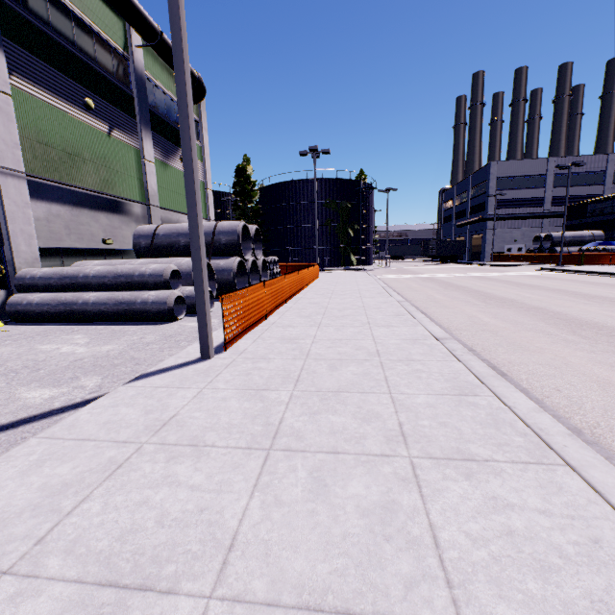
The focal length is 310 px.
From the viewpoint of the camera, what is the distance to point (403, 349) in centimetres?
566

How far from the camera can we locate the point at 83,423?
11.2ft

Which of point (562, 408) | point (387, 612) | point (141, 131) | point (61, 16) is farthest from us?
point (141, 131)

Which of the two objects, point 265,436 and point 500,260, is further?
point 500,260

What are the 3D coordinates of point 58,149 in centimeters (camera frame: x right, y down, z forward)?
(-1009, -639, 1244)

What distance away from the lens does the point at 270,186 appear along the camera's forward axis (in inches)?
1762

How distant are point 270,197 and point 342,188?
34.7 ft

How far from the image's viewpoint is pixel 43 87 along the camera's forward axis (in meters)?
11.9

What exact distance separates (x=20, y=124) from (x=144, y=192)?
22.2 feet

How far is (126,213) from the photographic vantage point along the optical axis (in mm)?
16234

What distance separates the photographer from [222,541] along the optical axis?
76.2 inches

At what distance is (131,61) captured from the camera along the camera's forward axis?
1661 centimetres

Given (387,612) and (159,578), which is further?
(159,578)

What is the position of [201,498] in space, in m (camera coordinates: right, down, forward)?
(-0.79, 1.42, 2.29)

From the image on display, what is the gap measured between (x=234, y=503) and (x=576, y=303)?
45.2 feet

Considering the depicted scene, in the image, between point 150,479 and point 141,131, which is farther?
point 141,131

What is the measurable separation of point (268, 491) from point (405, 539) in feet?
3.29

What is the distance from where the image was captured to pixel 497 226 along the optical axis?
48.3m

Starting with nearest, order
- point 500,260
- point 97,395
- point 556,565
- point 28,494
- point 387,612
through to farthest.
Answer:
point 387,612 → point 556,565 → point 28,494 → point 97,395 → point 500,260

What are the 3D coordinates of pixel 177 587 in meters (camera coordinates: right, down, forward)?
(-0.71, 1.52, 1.67)

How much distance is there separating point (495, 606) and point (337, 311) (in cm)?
815

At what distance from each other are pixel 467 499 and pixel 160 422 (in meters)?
3.00

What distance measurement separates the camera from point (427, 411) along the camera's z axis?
342cm
